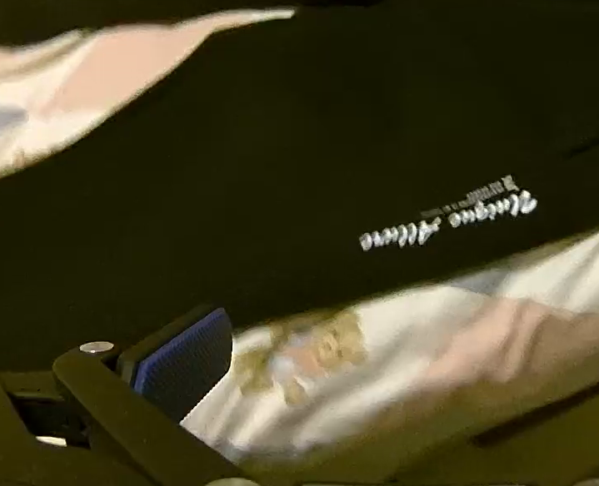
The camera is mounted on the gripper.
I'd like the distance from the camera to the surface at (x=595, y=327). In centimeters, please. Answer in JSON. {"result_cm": 35.7}
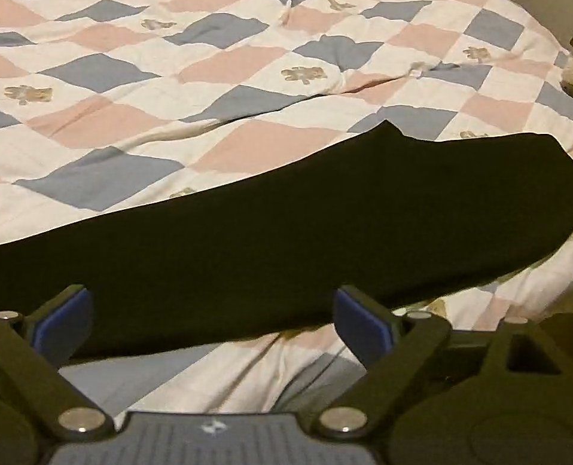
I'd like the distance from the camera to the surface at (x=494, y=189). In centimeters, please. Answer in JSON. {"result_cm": 59.7}
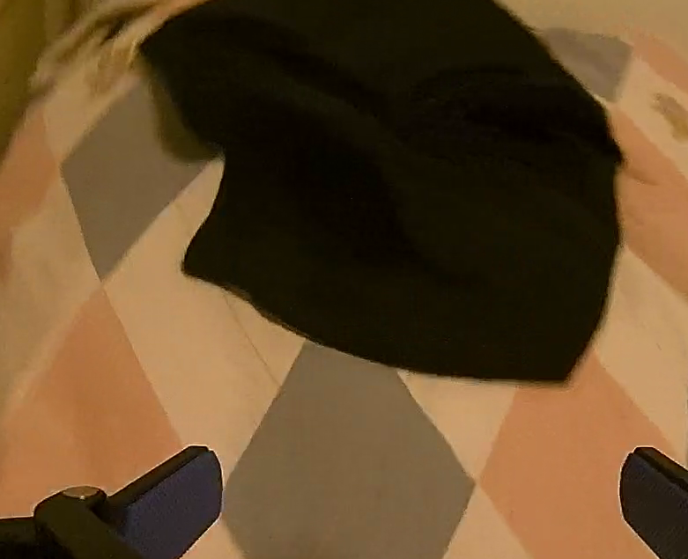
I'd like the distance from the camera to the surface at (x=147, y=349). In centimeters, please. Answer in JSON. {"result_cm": 36.3}
